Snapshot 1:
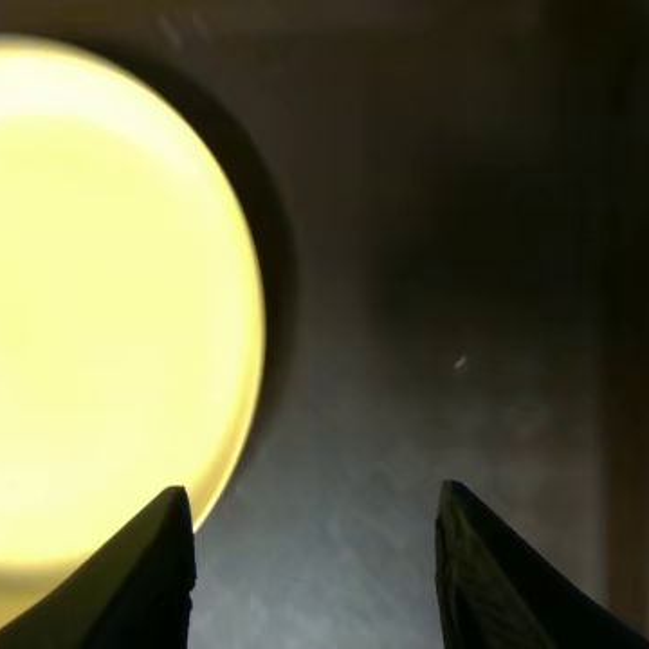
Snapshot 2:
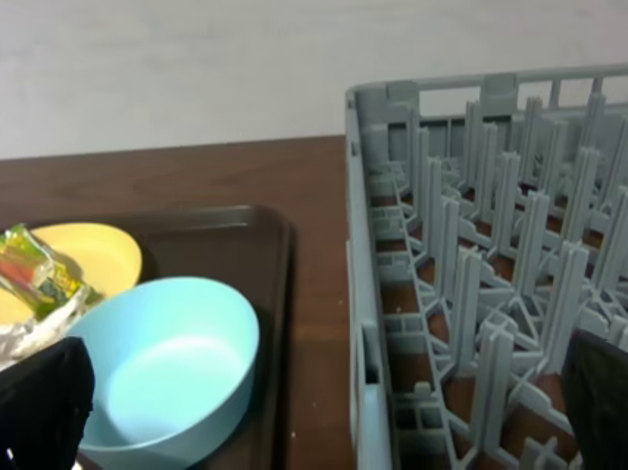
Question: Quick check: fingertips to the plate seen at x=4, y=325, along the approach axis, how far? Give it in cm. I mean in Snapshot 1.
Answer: 11.5 cm in the pointing direction.

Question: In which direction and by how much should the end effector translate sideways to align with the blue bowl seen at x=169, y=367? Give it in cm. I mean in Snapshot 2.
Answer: My estimate is 9.4 cm to the left.

